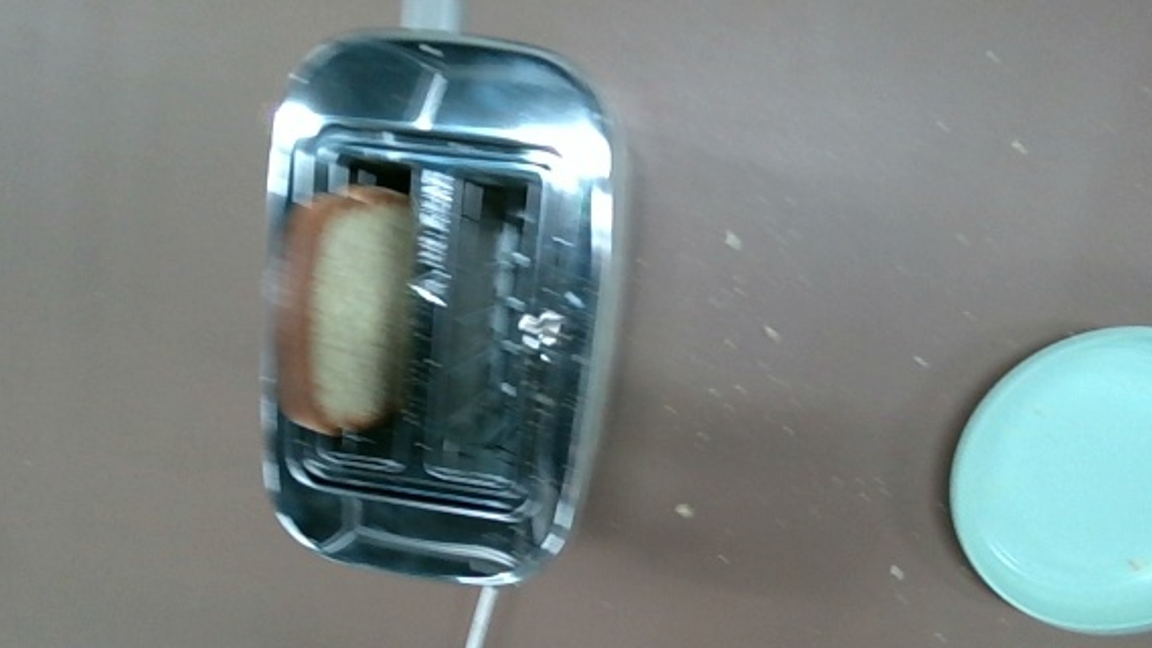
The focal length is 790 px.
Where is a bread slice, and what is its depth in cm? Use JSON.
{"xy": [345, 312], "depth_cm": 32.9}
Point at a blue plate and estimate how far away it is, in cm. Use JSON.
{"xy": [1092, 460], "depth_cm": 50.2}
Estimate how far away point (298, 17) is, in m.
0.503
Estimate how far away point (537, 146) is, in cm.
32.8
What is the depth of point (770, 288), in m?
0.506
